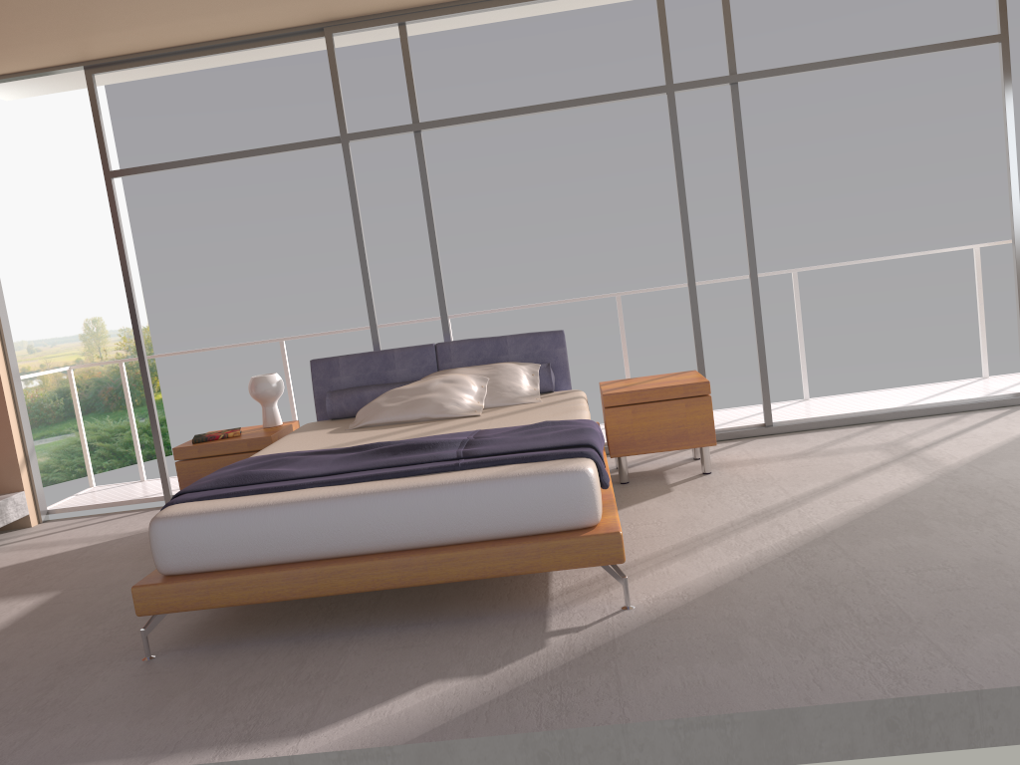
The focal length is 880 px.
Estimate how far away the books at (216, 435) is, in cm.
560.3
